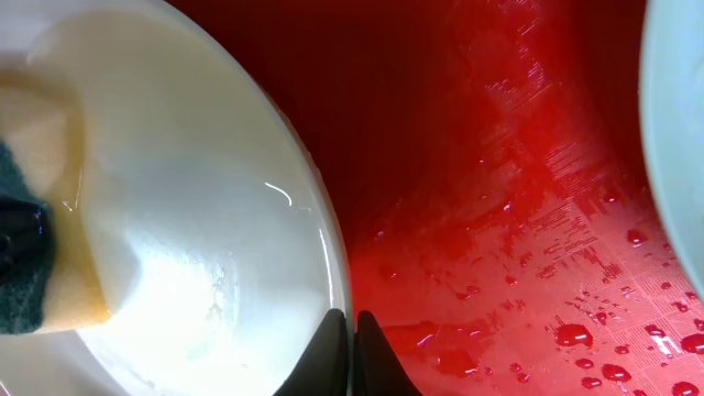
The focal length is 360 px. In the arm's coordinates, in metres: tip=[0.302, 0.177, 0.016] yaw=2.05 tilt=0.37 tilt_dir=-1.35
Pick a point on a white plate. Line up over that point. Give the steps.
White plate: pixel (209, 223)
Where the gripper would land: (373, 283)
Offset right in the image ≈ -0.058 m
Offset up in the image ≈ 0.014 m
Image right, in the arm's axes = (cos(yaw), sin(yaw)) = (cos(2.05), sin(2.05)) = (-0.461, 0.887)
Image up, in the arm's axes = (-sin(yaw), cos(yaw)) = (-0.887, -0.461)
Move = offset right × image right + offset up × image up = -0.058 × (-0.461, 0.887) + 0.014 × (-0.887, -0.461) = (0.014, -0.058) m
Goal = tip + move = (0.302, 0.177) + (0.014, -0.058) = (0.316, 0.119) m
Distance to move = √(0.014² + (-0.058)²) = 0.060 m
Lined up already (within 0.02 m)? 0.060 ≥ 0.02, so no
